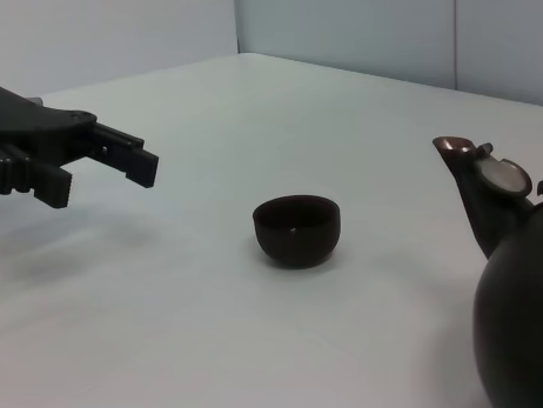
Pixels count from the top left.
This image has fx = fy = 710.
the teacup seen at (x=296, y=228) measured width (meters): 0.049
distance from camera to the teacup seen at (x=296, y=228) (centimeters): 43.1
